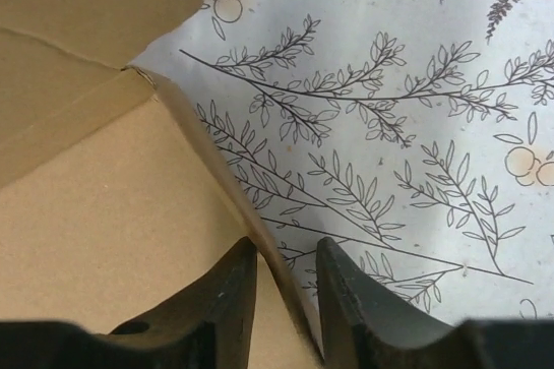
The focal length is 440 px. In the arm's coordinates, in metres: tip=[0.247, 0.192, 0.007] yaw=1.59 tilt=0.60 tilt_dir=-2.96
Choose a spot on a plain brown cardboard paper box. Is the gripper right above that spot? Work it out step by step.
Plain brown cardboard paper box: pixel (51, 203)
Going straight down, the gripper lands at: (287, 241)
Error right in the picture ~ -0.083 m
Error up in the picture ~ 0.014 m
Picture right, in the arm's axes = (cos(yaw), sin(yaw)) = (cos(1.59), sin(1.59)) = (-0.019, 1.000)
Picture up, in the arm's axes = (-sin(yaw), cos(yaw)) = (-1.000, -0.019)
Move = error right * picture right + error up * picture up = -0.083 * (-0.019, 1.000) + 0.014 * (-1.000, -0.019) = (-0.012, -0.083) m
New position = tip + move = (0.247, 0.192) + (-0.012, -0.083) = (0.235, 0.109) m
Distance to move = sqrt((-0.012)**2 + (-0.083)**2) = 0.084 m
Lined up (within 0.02 m)? 0.084 >= 0.02, so no
